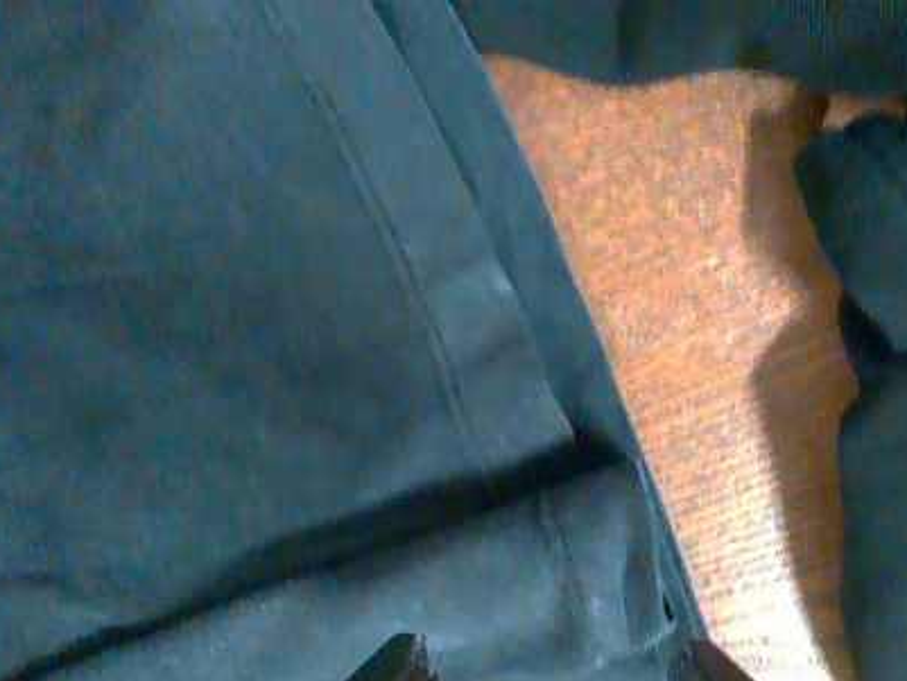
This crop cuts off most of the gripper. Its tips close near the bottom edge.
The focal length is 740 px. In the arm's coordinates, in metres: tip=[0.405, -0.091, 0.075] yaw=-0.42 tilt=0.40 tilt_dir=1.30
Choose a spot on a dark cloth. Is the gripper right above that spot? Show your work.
Dark cloth: at (234, 440)
Where the gripper would land: (568, 555)
Gap right in the image: about -0.085 m
Gap up in the image: about 0.022 m
Image right, in the arm's axes = (cos(yaw), sin(yaw)) = (cos(-0.42), sin(-0.42)) = (0.913, -0.408)
Image up, in the arm's axes = (-sin(yaw), cos(yaw)) = (0.408, 0.913)
Move = gap right * image right + gap up * image up = -0.085 * (0.913, -0.408) + 0.022 * (0.408, 0.913) = (-0.069, 0.055) m
Target = tip + move = (0.405, -0.091) + (-0.069, 0.055) = (0.336, -0.036) m
Distance to move = sqrt((-0.069)^2 + 0.055^2) = 0.088 m
Lined up (within 0.02 m)? 0.088 >= 0.02, so no
